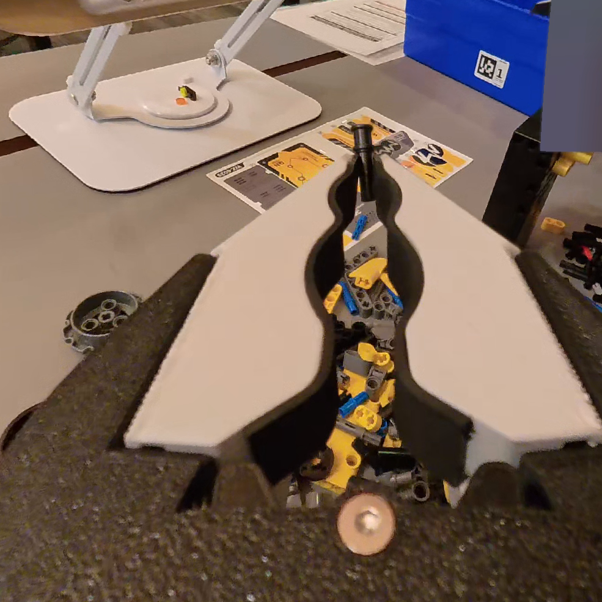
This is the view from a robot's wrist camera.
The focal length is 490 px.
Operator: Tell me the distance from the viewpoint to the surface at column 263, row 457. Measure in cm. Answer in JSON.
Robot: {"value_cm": 7.3}
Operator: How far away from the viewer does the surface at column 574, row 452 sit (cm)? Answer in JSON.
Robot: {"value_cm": 6.3}
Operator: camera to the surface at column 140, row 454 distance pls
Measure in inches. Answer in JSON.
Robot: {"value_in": 2.8}
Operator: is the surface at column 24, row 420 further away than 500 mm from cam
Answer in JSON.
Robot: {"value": false}
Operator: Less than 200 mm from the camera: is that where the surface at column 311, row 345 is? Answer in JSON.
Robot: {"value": true}
